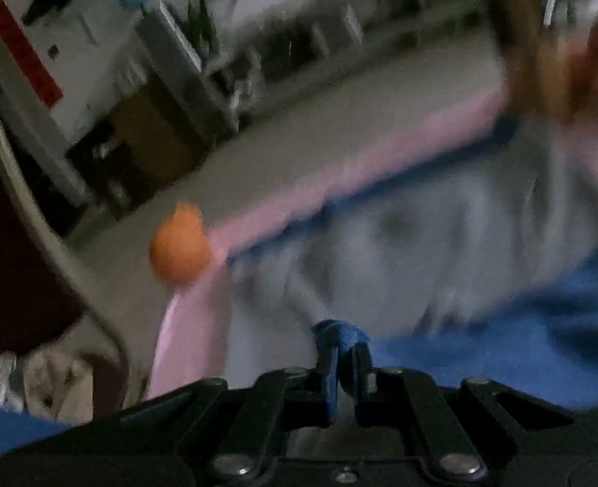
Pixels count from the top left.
Q1. Looking at this photo, what's the depth of the grey garment at x=419, y=240? Roughly is fine.
A1. 0.37m

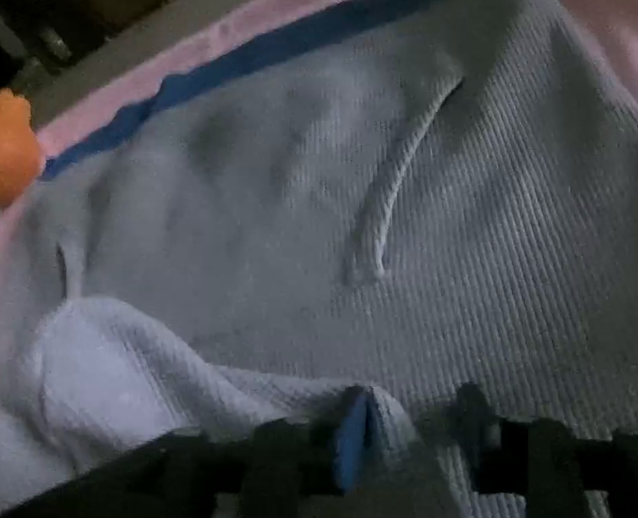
Q2. Looking at this photo, what's the depth of the grey garment at x=476, y=186? Roughly is fine.
A2. 0.19m

